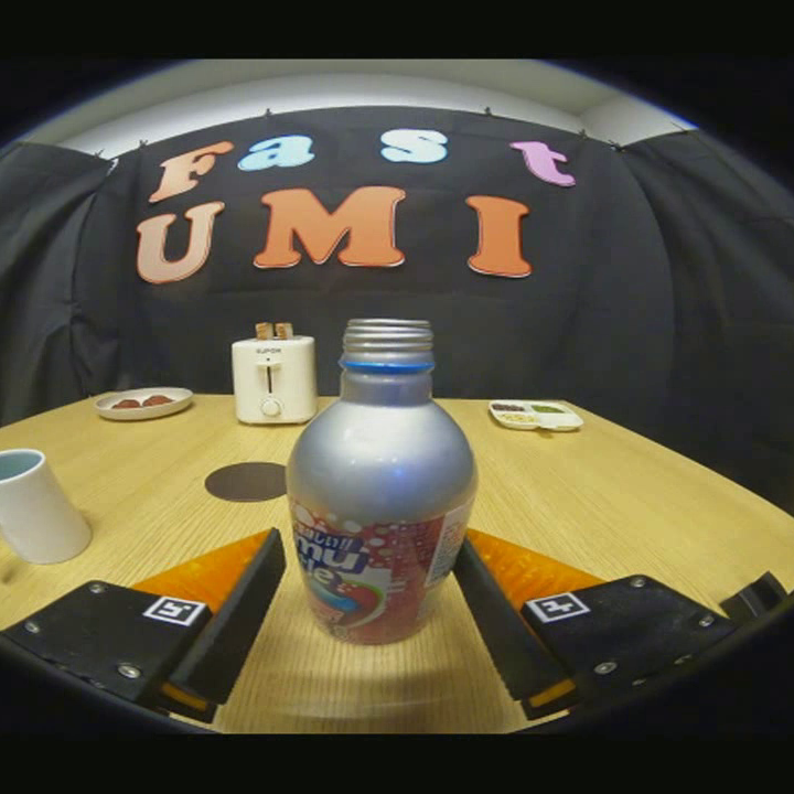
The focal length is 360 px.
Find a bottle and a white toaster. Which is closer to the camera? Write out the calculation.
Bottle: at (381, 485), depth ≈ 10.0 cm
White toaster: at (274, 378), depth ≈ 56.8 cm
Depths: 10.0 < 56.8
Answer: bottle
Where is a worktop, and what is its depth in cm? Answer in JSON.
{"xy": [633, 496], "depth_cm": 28.2}
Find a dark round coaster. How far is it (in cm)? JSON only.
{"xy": [246, 482], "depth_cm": 36.3}
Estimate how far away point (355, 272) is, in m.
0.764
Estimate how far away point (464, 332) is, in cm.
77.1
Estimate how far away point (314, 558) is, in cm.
11.7
